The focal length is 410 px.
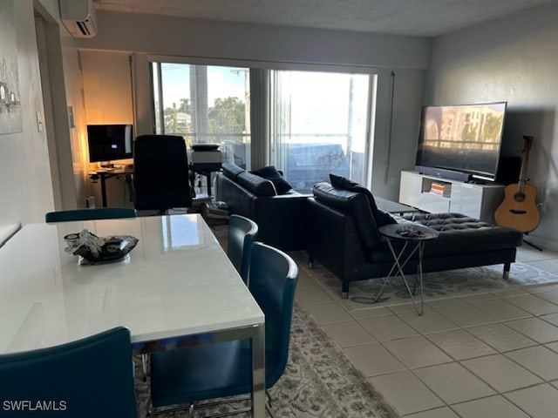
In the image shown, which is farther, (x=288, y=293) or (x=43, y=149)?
(x=43, y=149)

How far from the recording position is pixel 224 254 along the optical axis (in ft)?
5.18

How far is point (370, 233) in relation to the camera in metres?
2.99

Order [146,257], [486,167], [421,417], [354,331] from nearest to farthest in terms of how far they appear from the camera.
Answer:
[146,257]
[421,417]
[354,331]
[486,167]

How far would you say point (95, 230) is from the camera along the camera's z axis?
196 cm

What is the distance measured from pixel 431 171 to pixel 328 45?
2279mm

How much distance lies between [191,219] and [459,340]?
1.77 metres

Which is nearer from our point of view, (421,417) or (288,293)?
(288,293)

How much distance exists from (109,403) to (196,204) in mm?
4348

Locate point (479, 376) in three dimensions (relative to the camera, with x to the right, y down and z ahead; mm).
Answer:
(1052, 878, 2148)

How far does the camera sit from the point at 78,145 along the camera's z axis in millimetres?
4484

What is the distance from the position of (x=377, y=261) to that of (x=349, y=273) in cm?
23

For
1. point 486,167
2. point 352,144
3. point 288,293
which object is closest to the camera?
point 288,293

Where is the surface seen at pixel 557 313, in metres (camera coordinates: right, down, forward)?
(1.96, 0.73, 2.89)

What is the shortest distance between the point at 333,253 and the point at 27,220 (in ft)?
6.69

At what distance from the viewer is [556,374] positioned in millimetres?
2166

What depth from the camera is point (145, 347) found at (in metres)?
1.01

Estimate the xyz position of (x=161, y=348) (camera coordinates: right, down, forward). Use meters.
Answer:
(-0.29, 0.35, 1.02)

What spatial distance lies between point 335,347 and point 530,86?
3.96 metres

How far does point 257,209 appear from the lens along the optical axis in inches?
145

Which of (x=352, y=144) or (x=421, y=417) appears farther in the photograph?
(x=352, y=144)

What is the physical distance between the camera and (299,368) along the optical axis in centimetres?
219

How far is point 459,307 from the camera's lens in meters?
2.97
